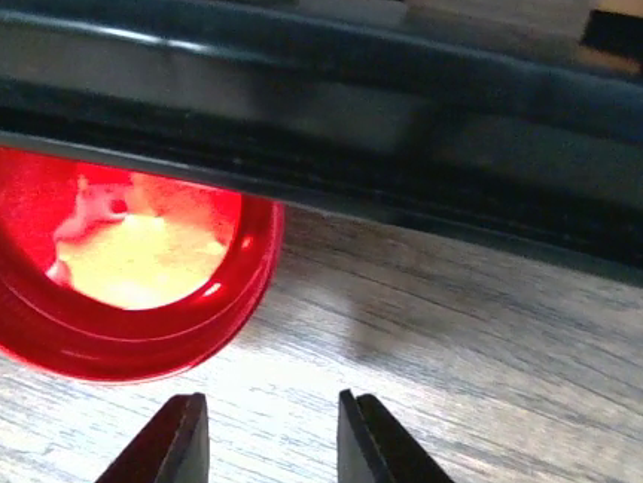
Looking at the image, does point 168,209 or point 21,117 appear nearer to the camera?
point 21,117

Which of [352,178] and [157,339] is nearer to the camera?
[352,178]

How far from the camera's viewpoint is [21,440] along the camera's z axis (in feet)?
0.395

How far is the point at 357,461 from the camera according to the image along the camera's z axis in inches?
3.35

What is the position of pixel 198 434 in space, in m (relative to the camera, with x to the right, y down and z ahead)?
(-0.019, 0.030, 0.089)

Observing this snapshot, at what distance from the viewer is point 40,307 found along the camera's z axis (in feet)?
0.347

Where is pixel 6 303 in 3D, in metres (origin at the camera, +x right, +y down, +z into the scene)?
(-0.058, 0.012, 0.102)

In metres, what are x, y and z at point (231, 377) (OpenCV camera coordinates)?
(-0.017, 0.026, 0.112)

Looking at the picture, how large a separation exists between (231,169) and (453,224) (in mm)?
25

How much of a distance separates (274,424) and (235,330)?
0.029 metres

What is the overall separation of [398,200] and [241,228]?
4.4cm

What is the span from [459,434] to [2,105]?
0.096m

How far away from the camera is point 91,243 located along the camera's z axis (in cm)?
10.5

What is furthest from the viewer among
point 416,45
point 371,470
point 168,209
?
point 168,209

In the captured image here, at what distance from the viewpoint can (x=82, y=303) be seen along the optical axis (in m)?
0.108

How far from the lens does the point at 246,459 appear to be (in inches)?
4.66

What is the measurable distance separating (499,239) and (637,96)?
0.066 feet

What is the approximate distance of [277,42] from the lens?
0.049m

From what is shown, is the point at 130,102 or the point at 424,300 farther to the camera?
the point at 424,300

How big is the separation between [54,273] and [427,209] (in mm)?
77

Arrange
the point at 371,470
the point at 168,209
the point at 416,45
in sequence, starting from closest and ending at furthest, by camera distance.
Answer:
the point at 416,45
the point at 371,470
the point at 168,209

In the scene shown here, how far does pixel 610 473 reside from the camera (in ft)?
0.375

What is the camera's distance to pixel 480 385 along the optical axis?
0.360 feet
